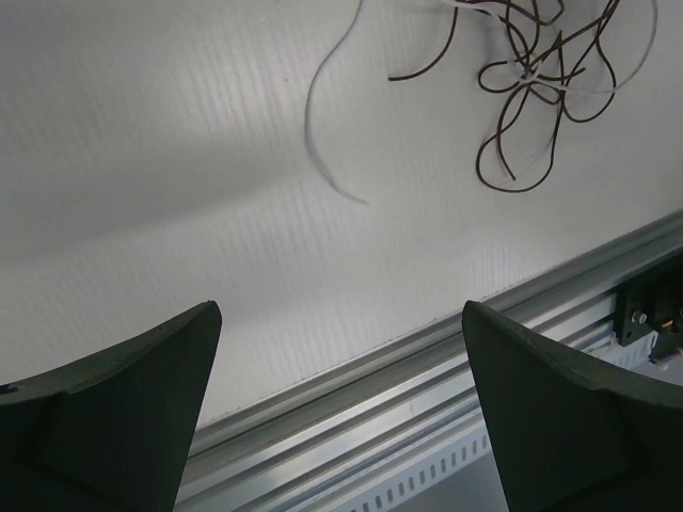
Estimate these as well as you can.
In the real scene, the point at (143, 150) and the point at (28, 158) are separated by 4.4 cm, point to point.
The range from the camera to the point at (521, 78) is 24.8 cm.
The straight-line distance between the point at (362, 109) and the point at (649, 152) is 25.3 cm.
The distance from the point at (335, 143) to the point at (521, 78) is 12.8 cm.
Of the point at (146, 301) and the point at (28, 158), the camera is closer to the point at (28, 158).
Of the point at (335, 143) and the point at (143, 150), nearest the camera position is the point at (143, 150).
